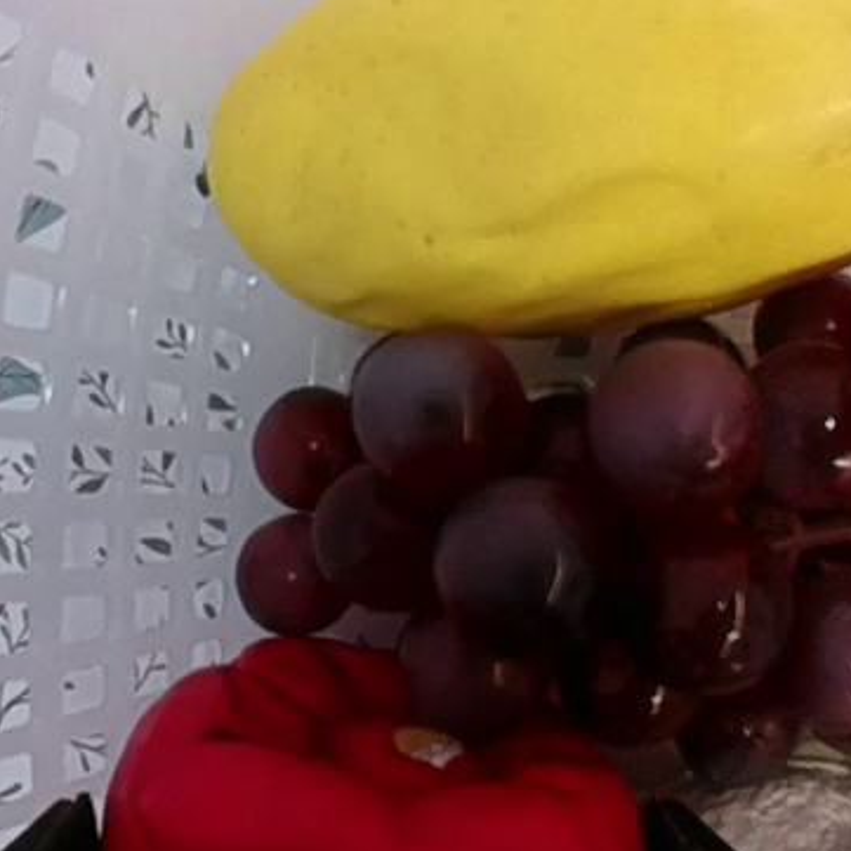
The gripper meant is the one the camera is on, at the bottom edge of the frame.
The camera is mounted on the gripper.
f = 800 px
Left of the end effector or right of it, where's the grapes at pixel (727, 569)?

Right.

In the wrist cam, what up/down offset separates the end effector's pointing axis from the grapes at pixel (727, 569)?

Up by 4.1 cm.

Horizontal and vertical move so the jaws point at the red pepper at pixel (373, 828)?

Right by 0.1 cm, up by 1.8 cm.

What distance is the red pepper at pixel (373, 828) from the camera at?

7.7 cm.

